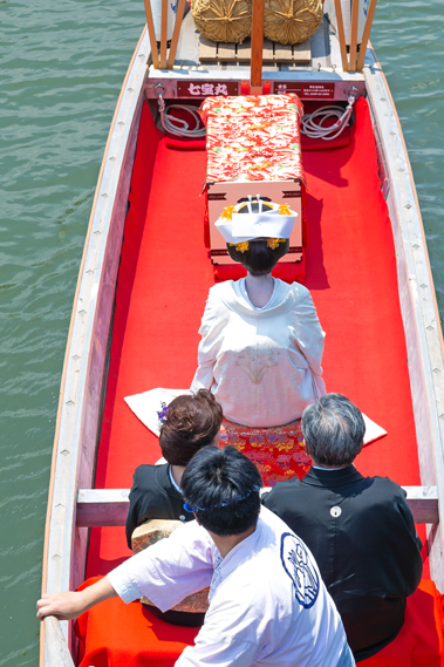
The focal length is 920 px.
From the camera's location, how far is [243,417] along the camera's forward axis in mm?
4463

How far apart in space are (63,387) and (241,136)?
255 cm

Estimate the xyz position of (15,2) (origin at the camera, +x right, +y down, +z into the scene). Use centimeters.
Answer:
(-264, -424, 1173)

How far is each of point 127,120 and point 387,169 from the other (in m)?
2.01

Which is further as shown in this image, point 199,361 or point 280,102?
point 280,102

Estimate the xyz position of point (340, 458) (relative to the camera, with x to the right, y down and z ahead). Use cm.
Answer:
(40, 42, 310)

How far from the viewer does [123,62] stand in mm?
10547

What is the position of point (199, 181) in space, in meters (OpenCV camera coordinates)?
(-0.18, -1.23, 7.37)

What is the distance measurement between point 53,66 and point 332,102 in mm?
4117

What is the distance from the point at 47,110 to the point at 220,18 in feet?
8.71

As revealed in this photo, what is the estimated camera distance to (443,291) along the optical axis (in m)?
7.53

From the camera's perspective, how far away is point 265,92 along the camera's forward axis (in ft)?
24.7

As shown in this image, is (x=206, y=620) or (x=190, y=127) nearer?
(x=206, y=620)

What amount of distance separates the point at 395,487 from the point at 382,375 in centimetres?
247

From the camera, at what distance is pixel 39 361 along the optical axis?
7.09 metres

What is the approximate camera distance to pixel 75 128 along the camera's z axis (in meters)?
9.49

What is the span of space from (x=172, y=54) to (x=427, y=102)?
3324 millimetres

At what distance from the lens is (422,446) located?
4.76m

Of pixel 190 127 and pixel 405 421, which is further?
pixel 190 127

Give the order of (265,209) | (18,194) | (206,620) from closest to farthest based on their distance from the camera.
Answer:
(206,620) → (265,209) → (18,194)

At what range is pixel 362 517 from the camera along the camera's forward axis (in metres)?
3.13

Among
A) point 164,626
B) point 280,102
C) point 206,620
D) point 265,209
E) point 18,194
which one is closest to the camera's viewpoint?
point 206,620

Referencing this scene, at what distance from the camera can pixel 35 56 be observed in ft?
35.0
